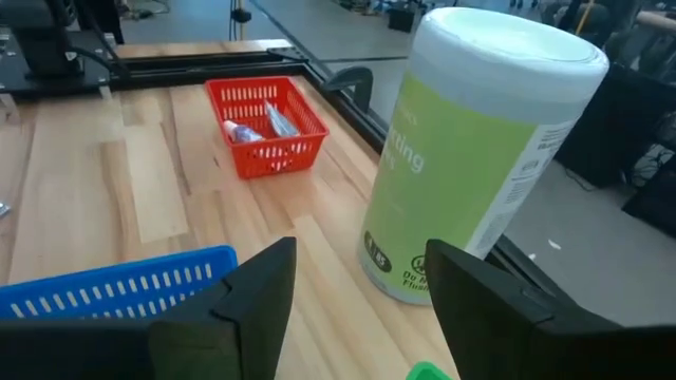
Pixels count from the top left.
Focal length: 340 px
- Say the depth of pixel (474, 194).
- 8 in.
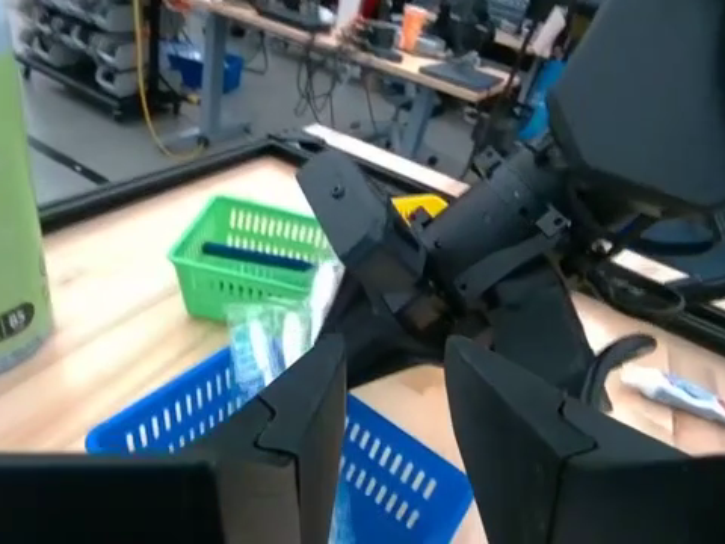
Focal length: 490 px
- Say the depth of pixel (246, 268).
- 17 in.
